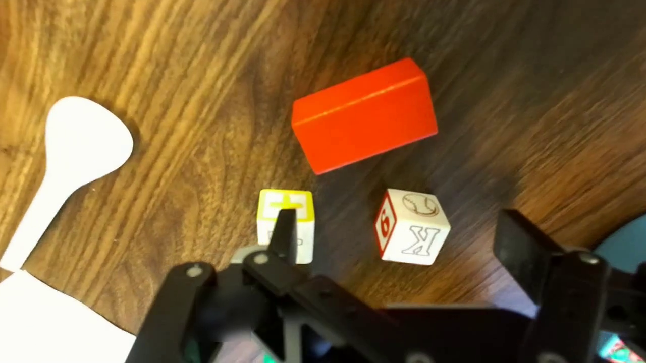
What's the z-distance of the yellow-edged wooden block at pixel column 306, row 227 from the camera?
A: 28.2 centimeters
B: 41.4 centimeters
C: 19.2 centimeters
D: 60.7 centimeters
C: 19.2 centimeters
How much distance separates the camera from the white spoon at pixel column 84, row 142?
A: 37.2 centimeters
B: 17.9 centimeters
C: 77.0 centimeters
B: 17.9 centimeters
depth check: the square white sheet at pixel column 50, row 327 beyond the surface at column 244, row 47?
A: Yes
B: No
A: Yes
Estimate the camera's range to the orange block at pixel column 364, row 118.
A: 15.9 centimeters
B: 30.7 centimeters
A: 15.9 centimeters
Let me know the depth of the surface at column 599, row 71.
A: 37.5 centimeters
B: 18.4 centimeters
B: 18.4 centimeters
Estimate how far the white spoon at pixel column 84, row 142 lies from the surface at column 244, row 47 in the physical scene.
A: 15.9 centimeters
B: 9.1 centimeters
C: 5.2 centimeters
D: 27.7 centimeters
B: 9.1 centimeters
How much distance separates the camera from the surface at column 628, row 240?
A: 8.5 centimeters
B: 14.0 centimeters
C: 22.9 centimeters
D: 5.2 centimeters
C: 22.9 centimeters
